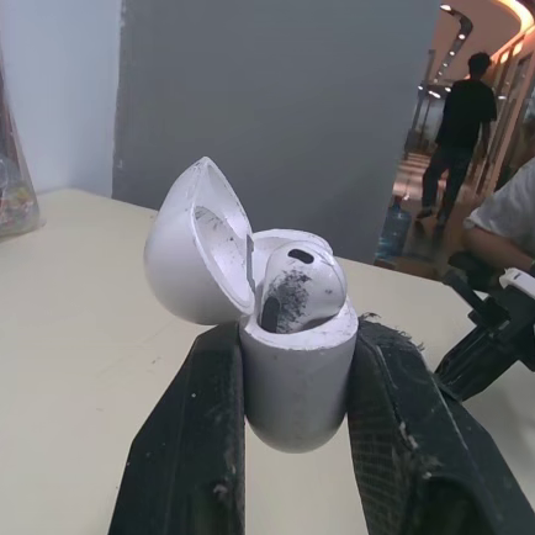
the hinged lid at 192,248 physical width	0.8 inches.
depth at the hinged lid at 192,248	3.1 inches.
